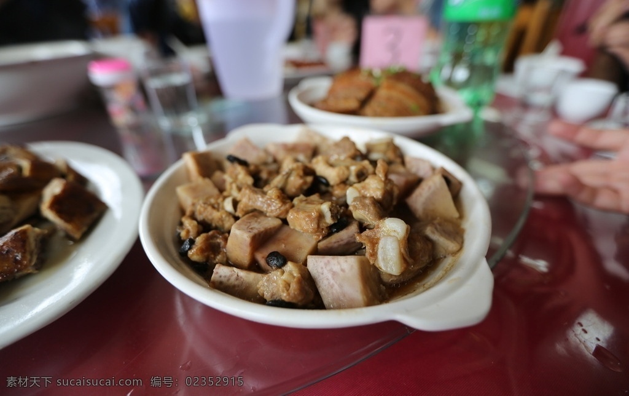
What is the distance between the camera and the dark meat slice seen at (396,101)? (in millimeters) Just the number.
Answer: 385
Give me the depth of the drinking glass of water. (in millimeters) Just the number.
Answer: 493
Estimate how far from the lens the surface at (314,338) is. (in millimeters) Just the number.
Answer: 212
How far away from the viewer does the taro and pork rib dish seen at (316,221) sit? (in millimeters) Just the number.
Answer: 228
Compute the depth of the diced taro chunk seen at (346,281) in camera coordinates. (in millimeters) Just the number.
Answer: 201
